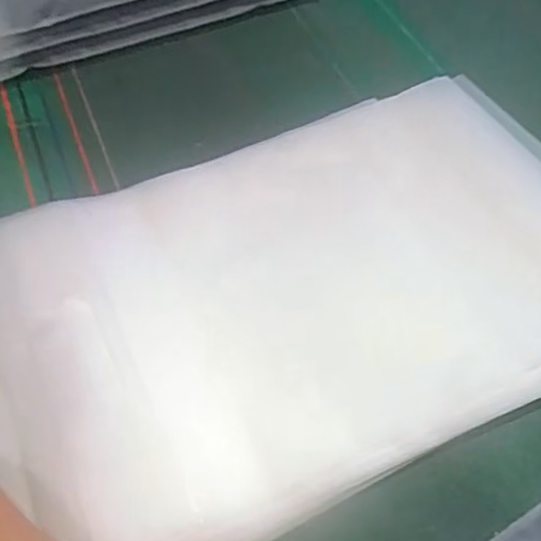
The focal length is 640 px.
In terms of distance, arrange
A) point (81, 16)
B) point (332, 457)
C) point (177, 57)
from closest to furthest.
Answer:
1. point (332, 457)
2. point (81, 16)
3. point (177, 57)

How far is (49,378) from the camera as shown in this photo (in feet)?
1.203

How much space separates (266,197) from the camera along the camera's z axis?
469 mm

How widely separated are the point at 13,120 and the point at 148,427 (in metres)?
0.324

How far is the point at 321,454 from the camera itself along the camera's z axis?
1.155 feet

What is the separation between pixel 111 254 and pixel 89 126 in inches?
6.13

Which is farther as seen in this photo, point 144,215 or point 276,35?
point 276,35

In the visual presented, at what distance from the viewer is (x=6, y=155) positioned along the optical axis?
1.755 feet

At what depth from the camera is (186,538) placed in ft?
1.028

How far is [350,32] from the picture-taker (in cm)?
65.9

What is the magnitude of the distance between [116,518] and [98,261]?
0.170 m

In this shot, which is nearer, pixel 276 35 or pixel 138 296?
pixel 138 296

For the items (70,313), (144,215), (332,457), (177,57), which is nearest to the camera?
(332,457)

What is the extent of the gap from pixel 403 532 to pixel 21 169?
1.320 ft

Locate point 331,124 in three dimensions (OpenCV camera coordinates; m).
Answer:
(0.049, -0.116, 0.520)

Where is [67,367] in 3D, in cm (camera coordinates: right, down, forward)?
(-11.7, 5.6, 36.7)

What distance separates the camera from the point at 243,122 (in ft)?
2.148

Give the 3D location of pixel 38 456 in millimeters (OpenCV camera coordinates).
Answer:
(-127, 102, 346)

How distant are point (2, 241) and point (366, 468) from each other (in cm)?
27.7

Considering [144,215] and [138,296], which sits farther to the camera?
[144,215]

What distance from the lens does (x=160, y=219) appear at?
18.09 inches

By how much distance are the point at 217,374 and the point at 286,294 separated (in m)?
0.075

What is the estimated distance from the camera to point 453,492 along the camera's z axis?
34.4 cm
